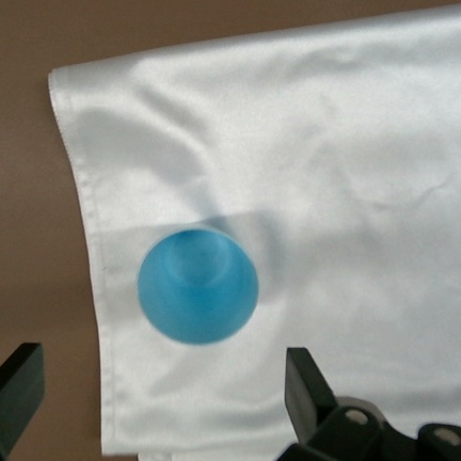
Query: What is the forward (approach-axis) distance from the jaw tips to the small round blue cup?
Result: around 172 millimeters
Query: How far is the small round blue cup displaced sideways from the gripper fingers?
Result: right by 16 millimeters
